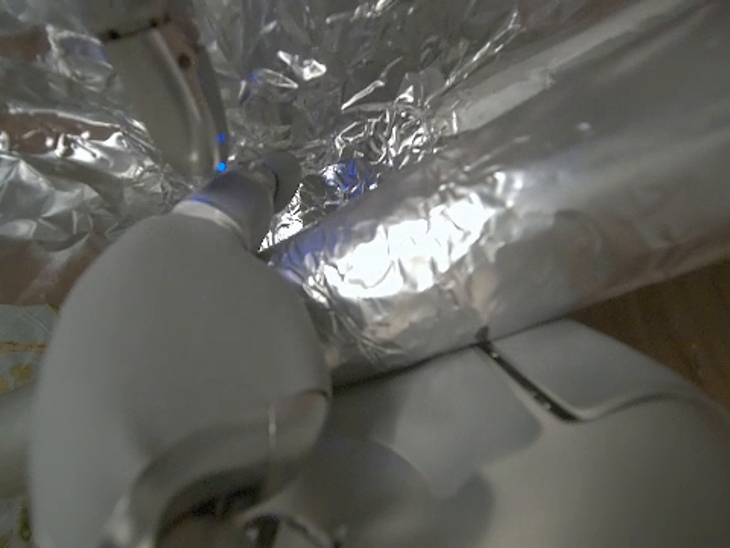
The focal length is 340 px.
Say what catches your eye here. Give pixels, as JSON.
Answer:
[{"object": "crinkled roll", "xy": [566, 213]}]

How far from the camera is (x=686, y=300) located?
0.166m

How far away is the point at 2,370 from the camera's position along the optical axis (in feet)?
1.038

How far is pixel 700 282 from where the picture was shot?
0.547ft

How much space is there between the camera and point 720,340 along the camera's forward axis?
0.152m

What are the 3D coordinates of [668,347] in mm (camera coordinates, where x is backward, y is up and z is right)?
(-161, -30, 130)

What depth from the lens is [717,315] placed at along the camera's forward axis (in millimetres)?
157

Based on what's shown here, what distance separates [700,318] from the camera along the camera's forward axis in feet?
0.525

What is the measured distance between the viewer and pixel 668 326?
165 mm

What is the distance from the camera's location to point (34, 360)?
340 mm
